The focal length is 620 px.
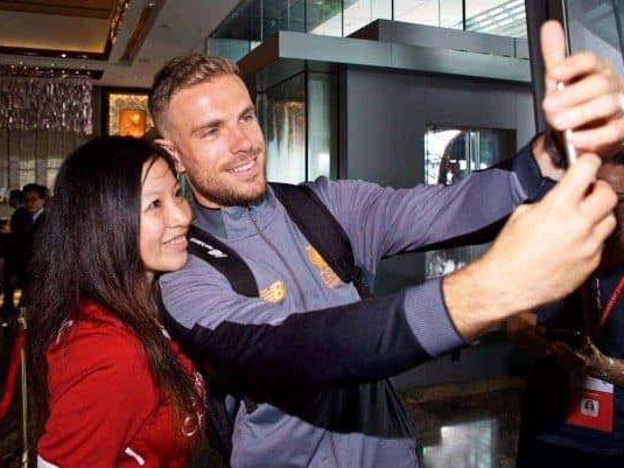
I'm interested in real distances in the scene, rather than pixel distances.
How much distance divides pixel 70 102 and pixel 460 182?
14.7m

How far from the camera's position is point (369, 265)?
5.55 ft

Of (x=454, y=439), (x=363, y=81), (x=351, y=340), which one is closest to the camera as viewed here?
(x=351, y=340)

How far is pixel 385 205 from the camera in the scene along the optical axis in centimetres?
162

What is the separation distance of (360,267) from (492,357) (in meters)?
4.67

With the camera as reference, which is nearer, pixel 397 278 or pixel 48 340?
pixel 48 340

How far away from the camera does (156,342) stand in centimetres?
156

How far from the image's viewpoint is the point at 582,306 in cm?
200

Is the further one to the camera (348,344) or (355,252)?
(355,252)

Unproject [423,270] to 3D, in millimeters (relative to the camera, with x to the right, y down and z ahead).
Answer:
(1027, 332, 5683)

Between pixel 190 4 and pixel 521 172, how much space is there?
8701 millimetres

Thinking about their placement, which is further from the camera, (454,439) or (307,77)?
(307,77)

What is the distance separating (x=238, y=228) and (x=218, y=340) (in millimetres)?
542

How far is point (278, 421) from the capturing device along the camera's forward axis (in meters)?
1.46

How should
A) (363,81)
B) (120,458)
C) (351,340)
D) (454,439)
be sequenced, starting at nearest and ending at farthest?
(351,340), (120,458), (454,439), (363,81)

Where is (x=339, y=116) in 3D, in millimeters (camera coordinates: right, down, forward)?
(245, -1029, 5408)

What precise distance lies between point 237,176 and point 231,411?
60cm

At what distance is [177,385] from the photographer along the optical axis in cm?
156

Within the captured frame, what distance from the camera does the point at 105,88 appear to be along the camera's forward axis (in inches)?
649

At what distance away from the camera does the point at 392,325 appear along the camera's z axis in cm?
83

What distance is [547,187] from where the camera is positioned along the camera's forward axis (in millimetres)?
1154

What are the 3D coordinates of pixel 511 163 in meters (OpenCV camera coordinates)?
(0.40, -0.14, 1.24)

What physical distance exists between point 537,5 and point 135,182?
1.48 meters
